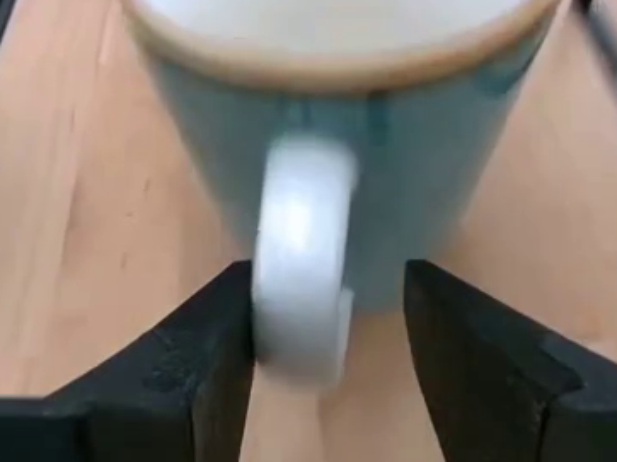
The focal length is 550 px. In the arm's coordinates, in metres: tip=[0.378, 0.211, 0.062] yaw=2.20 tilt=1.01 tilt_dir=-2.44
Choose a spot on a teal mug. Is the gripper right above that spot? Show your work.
Teal mug: at (338, 98)
Spot straight below the gripper: (336, 279)
Error right in the image ~ 0.002 m
Error up in the image ~ 0.018 m
Image right, in the arm's axes = (cos(yaw), sin(yaw)) = (cos(2.20), sin(2.20)) = (-0.589, 0.808)
Image up, in the arm's axes = (-sin(yaw), cos(yaw)) = (-0.808, -0.589)
Move = error right * image right + error up * image up = 0.002 * (-0.589, 0.808) + 0.018 * (-0.808, -0.589) = (-0.016, -0.009) m
Goal = tip + move = (0.378, 0.211) + (-0.016, -0.009) = (0.362, 0.202) m
Length of the move = sqrt((-0.016)**2 + (-0.009)**2) = 0.018 m
Lined up (within 0.02 m)? 0.018 < 0.02, so yes
